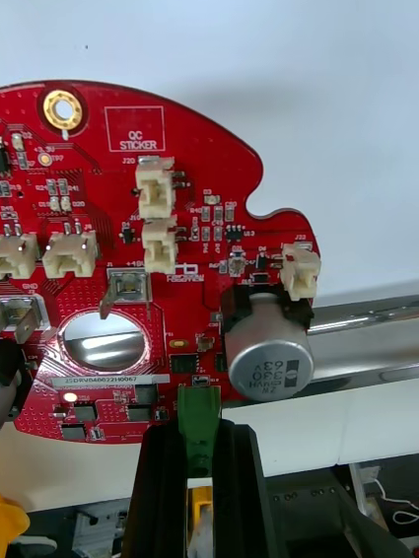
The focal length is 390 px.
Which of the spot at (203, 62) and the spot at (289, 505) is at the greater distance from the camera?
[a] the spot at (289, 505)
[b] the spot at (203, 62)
[a]
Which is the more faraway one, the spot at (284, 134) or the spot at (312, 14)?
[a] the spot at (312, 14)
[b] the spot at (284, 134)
[b]
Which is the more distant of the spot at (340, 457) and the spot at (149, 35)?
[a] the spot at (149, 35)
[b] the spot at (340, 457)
[b]
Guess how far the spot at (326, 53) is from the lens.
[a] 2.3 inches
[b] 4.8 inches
[b]
